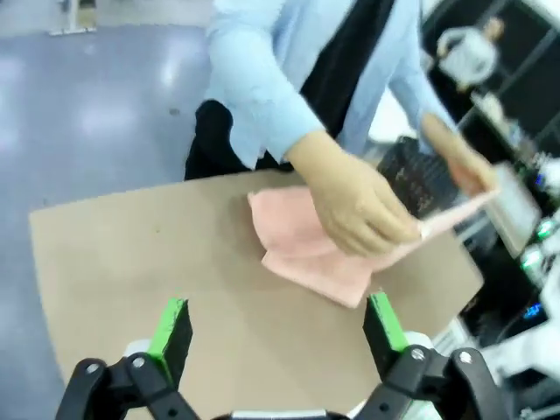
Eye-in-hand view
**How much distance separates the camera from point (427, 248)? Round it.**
0.91 meters

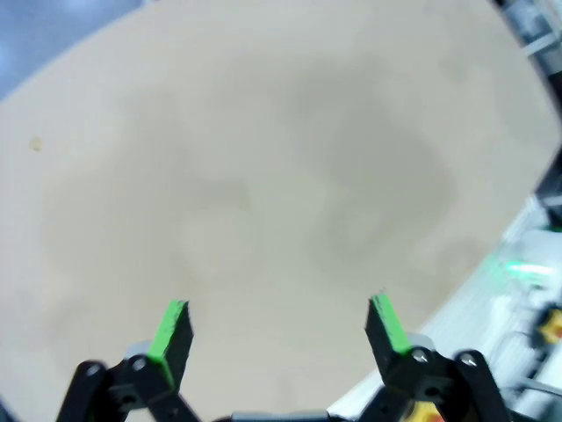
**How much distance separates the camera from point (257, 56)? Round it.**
0.37 meters

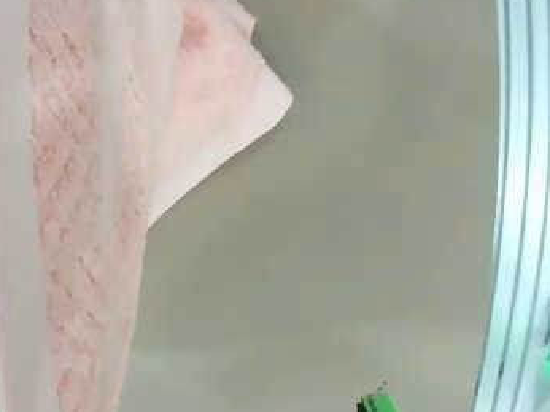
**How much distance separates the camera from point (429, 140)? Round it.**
0.49 meters

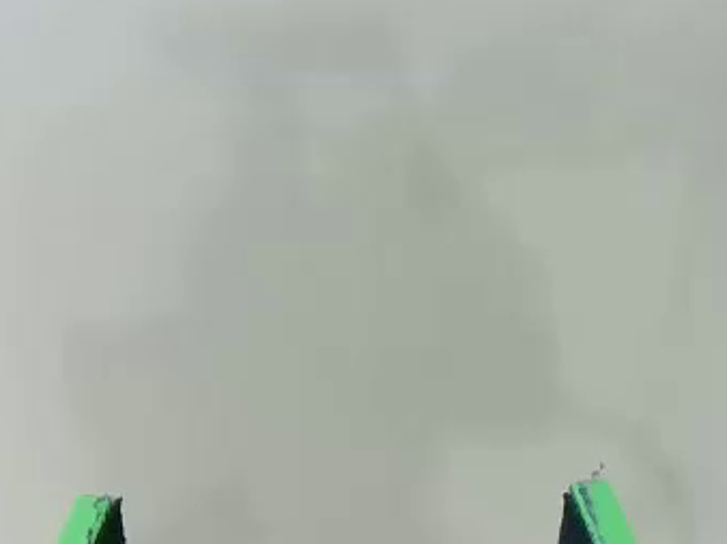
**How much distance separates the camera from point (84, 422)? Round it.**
0.25 meters

